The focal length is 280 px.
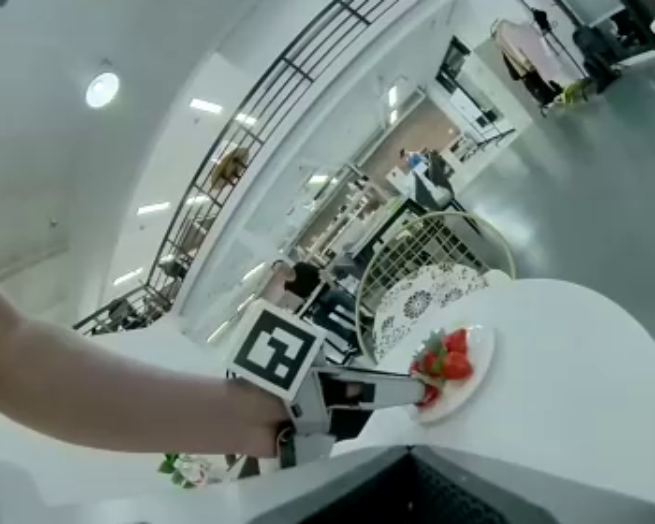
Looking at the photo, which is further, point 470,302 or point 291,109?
point 291,109

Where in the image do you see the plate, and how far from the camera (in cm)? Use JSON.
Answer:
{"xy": [466, 392], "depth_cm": 23.4}

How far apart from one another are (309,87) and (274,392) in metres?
4.876

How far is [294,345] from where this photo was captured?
0.225 m

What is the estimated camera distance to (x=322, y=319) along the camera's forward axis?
315.9 centimetres

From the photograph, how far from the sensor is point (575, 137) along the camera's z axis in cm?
204.0

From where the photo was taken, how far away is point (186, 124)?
4.926 metres

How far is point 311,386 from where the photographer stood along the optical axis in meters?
0.221

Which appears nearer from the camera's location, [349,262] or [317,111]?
[349,262]

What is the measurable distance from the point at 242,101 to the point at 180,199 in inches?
85.00

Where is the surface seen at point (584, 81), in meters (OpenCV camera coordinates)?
(2.775, -2.358, 2.241)

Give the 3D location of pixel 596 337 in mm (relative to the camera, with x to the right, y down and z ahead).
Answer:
(204, 53, 148)

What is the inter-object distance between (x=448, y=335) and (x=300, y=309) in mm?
2770

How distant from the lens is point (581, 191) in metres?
1.449

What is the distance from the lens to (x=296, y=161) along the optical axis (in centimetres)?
500.8

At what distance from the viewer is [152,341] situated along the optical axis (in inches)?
139.96

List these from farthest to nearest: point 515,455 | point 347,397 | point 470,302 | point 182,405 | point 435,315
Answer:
point 435,315 → point 470,302 → point 347,397 → point 182,405 → point 515,455

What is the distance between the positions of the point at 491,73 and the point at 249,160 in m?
4.148
